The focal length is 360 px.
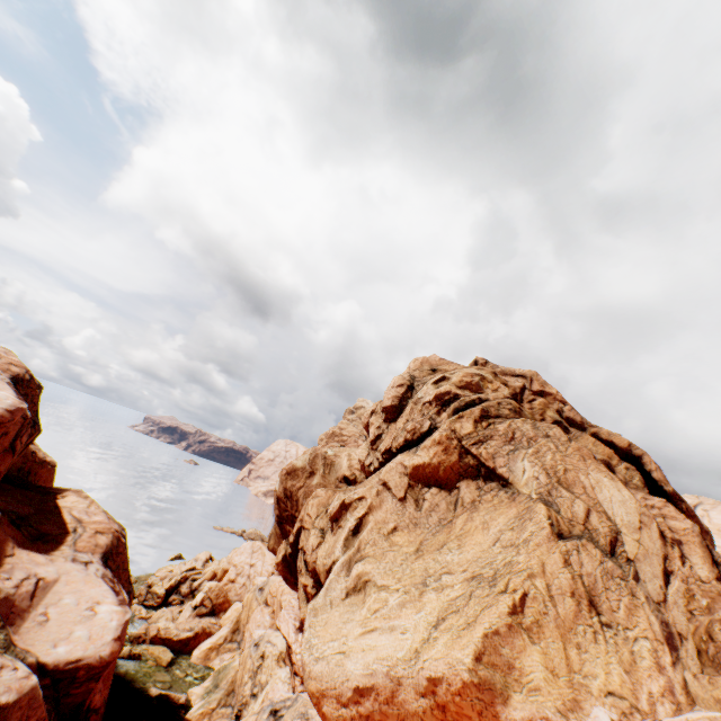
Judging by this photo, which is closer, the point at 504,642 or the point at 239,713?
the point at 504,642

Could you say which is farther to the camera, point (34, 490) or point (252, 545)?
point (252, 545)

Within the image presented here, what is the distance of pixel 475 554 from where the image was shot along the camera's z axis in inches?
756

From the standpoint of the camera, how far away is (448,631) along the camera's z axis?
1587 centimetres

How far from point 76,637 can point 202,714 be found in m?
17.9

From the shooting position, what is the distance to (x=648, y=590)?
63.8 feet

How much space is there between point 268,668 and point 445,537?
2065 centimetres

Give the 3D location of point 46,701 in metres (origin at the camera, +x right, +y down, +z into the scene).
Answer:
(-14.56, 15.82, 16.73)

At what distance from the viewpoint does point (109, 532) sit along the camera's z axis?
26.2 m

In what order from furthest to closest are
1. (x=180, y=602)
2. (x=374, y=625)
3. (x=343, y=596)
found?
(x=180, y=602), (x=343, y=596), (x=374, y=625)

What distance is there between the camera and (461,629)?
15.8m

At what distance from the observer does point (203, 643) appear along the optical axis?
4006cm

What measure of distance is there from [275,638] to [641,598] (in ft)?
89.5

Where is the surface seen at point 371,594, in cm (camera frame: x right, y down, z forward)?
(55, 1190, 1836)

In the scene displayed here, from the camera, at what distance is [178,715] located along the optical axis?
2916cm

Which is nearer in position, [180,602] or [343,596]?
[343,596]

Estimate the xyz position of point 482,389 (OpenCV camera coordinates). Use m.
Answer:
(9.78, 2.30, 28.84)

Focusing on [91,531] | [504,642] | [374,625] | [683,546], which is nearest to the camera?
[504,642]

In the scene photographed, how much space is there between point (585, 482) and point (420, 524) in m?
11.1

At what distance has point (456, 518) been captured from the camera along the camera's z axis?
22062 mm

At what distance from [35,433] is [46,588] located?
14.7 meters

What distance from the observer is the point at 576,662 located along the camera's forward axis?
15.6 m

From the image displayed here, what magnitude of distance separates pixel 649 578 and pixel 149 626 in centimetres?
4658
